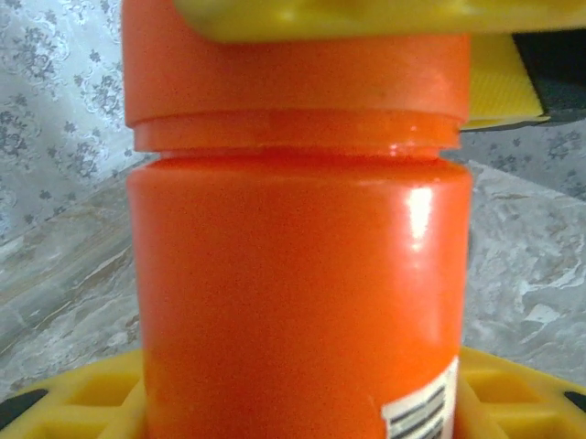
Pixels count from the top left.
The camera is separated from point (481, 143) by 0.59 metres.
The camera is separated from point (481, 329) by 0.34 metres.
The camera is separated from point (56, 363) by 0.30 metres.
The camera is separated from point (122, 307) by 0.34 metres.
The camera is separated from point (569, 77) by 0.08 metres.
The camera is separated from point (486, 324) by 0.34 metres.
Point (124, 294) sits 0.35 metres from the camera.
